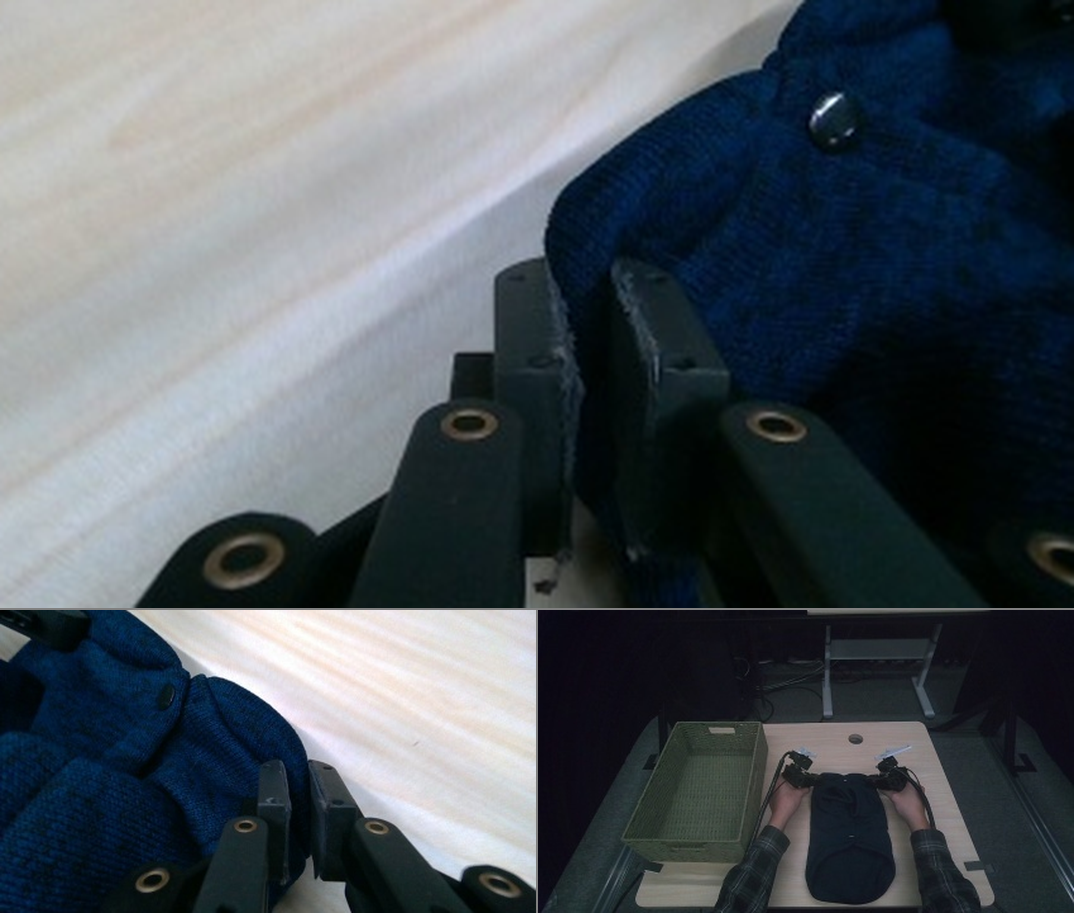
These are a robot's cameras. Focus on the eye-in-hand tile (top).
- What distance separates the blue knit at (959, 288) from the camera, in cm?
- 11.9 cm
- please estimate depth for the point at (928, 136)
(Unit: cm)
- 14.7 cm
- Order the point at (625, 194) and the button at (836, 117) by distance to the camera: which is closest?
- the point at (625, 194)
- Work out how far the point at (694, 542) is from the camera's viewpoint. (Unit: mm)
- 81 mm
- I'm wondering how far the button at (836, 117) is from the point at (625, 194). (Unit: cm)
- 6.6 cm
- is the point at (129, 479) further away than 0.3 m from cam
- no
